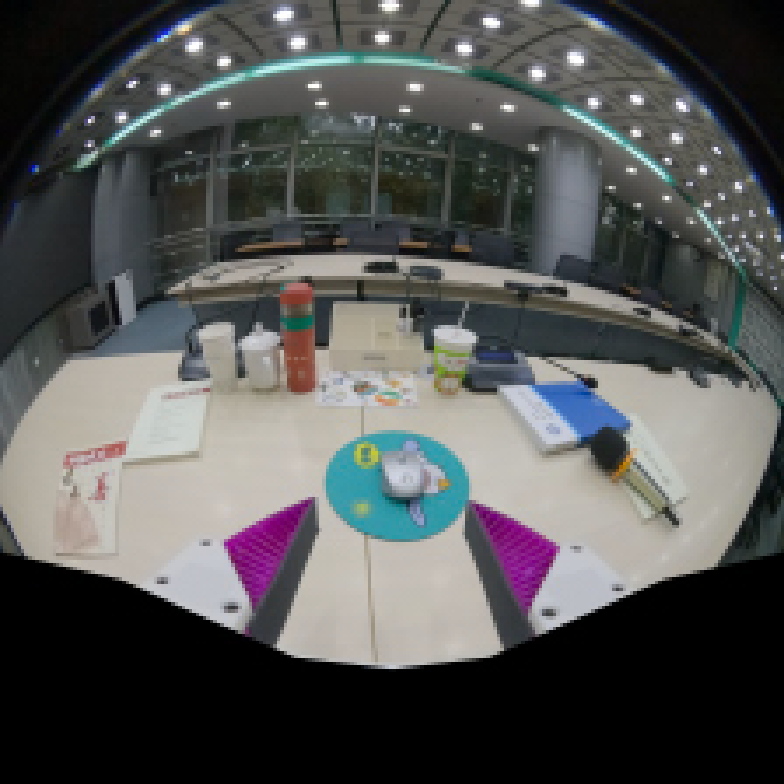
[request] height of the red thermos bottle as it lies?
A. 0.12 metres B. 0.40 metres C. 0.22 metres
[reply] C
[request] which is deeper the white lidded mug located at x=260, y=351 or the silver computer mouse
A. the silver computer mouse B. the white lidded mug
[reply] B
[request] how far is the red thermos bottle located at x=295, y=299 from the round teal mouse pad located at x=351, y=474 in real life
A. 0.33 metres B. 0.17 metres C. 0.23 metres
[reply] A
